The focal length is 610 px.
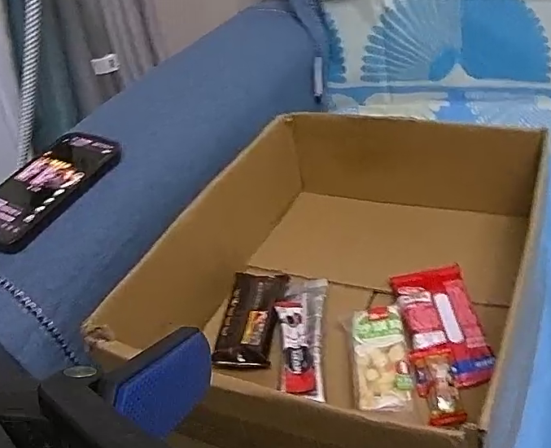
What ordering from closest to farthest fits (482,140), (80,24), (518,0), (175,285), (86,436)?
(86,436)
(175,285)
(482,140)
(518,0)
(80,24)

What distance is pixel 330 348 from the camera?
48.1 cm

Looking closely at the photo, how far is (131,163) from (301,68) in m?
0.336

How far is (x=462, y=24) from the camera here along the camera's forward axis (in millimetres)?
761

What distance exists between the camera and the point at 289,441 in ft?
1.162

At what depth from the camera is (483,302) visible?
48.0 centimetres

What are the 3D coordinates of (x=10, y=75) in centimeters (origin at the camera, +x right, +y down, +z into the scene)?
(-55.5, -28.8, 114.4)

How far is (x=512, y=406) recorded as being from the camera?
14.04 inches

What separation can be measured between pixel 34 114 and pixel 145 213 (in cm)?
60.8

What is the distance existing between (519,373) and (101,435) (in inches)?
13.85

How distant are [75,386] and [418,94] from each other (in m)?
0.804

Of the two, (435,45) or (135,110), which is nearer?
(135,110)

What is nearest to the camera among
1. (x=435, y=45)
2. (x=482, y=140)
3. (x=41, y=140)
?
(x=482, y=140)

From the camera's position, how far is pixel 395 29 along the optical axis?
31.61 inches

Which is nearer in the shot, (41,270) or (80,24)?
(41,270)

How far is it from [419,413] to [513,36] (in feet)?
1.833

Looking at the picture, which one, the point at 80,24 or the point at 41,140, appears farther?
the point at 41,140

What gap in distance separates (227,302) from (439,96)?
45.6 centimetres

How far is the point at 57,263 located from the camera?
465 mm

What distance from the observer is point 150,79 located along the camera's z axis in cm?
70.9

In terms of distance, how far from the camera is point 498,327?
0.453 meters

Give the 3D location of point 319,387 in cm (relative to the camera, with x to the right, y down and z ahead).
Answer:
(2.9, 12.0, 43.8)

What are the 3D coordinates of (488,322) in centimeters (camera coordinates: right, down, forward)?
(16.7, 8.0, 46.1)
